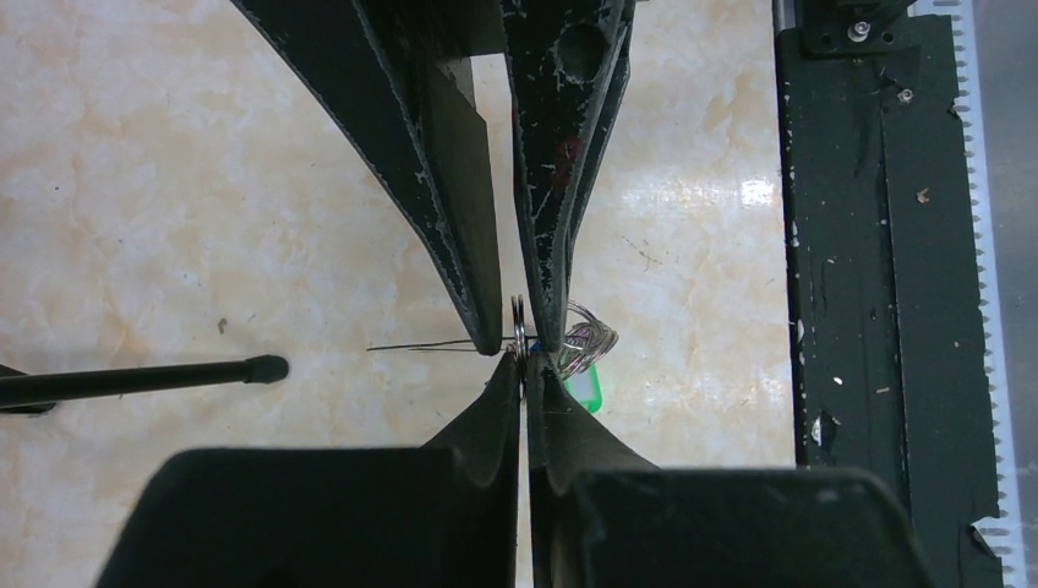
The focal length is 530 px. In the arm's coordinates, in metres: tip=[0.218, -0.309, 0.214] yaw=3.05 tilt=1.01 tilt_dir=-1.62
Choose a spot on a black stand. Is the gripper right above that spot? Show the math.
Black stand: pixel (31, 392)
Where the gripper would land: (549, 364)
Gap right in the picture ~ -0.228 m
Gap up in the picture ~ -0.013 m
Picture right, in the arm's axes = (cos(yaw), sin(yaw)) = (cos(3.05), sin(3.05)) = (-0.996, 0.091)
Picture up, in the arm's axes = (-sin(yaw), cos(yaw)) = (-0.091, -0.996)
Move = gap right * picture right + gap up * picture up = -0.228 * (-0.996, 0.091) + (-0.013) * (-0.091, -0.996) = (0.228, -0.008) m
Goal = tip + move = (0.218, -0.309) + (0.228, -0.008) = (0.446, -0.317) m
Length of the move = sqrt(0.228**2 + (-0.008)**2) = 0.228 m
Lined up (within 0.02 m)? 0.228 >= 0.02, so no
